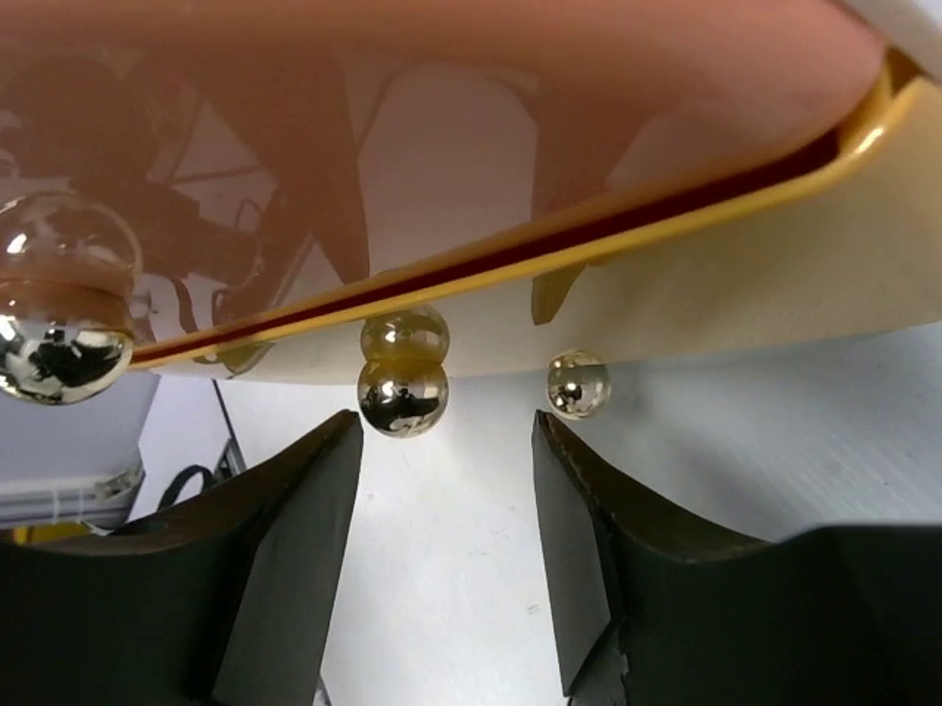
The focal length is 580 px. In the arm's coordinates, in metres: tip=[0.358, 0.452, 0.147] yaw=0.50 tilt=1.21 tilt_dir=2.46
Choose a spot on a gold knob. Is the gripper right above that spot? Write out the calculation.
Gold knob: pixel (404, 394)
Where the gripper would land: (447, 425)
Error right in the picture ≈ 0.002 m
Error up in the picture ≈ 0.007 m
Picture right, in the arm's axes = (cos(yaw), sin(yaw)) = (cos(0.50), sin(0.50)) = (0.878, 0.479)
Picture up, in the arm's axes = (-sin(yaw), cos(yaw)) = (-0.479, 0.878)
Move = error right × picture right + error up × picture up = 0.002 × (0.878, 0.479) + 0.007 × (-0.479, 0.878) = (-0.002, 0.007) m
Goal = tip + move = (0.358, 0.452) + (-0.002, 0.007) = (0.356, 0.459) m
Length of the move = √((-0.002)² + 0.007²) = 0.007 m
Lined up (within 0.02 m)? 0.007 < 0.02, so yes
